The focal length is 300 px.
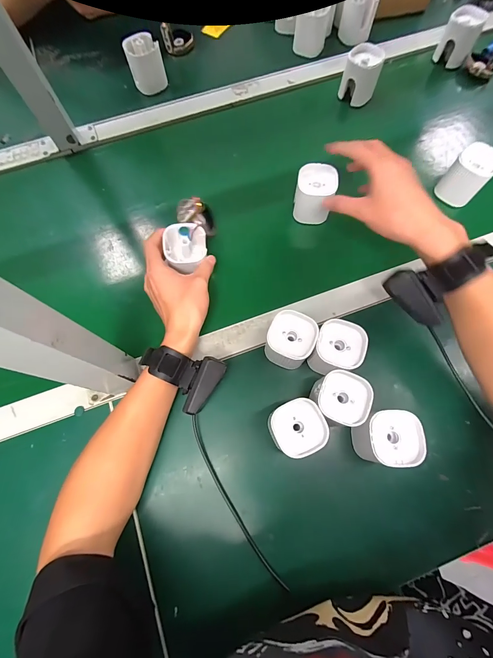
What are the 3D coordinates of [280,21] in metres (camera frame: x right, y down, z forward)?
(0.069, -0.629, 0.612)

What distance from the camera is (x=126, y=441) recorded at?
12.19 inches

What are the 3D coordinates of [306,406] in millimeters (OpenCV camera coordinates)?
(64, 83, 321)

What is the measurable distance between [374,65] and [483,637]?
718 mm

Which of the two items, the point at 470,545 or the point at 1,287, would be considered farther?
the point at 470,545

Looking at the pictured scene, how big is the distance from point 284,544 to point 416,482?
17.0 centimetres

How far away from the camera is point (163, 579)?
323mm

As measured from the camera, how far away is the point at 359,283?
41.5cm

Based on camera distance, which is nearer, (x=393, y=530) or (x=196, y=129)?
(x=393, y=530)

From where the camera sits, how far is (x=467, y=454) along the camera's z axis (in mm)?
360

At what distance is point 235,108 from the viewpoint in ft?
1.812

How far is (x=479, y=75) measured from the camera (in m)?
0.570

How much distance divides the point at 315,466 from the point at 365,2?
2.649 ft

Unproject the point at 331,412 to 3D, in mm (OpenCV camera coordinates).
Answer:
(90, 88, 316)

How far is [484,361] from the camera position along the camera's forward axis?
0.307 metres

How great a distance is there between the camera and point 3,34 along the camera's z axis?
373 millimetres

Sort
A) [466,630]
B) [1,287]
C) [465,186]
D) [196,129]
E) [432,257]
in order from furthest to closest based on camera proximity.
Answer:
[196,129] → [465,186] → [432,257] → [466,630] → [1,287]

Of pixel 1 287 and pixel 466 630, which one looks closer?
pixel 1 287

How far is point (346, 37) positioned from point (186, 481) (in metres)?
0.843

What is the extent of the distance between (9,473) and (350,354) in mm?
437

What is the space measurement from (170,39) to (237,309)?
548mm

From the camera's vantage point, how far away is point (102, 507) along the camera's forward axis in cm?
28.3

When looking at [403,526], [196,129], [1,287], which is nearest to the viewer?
[1,287]
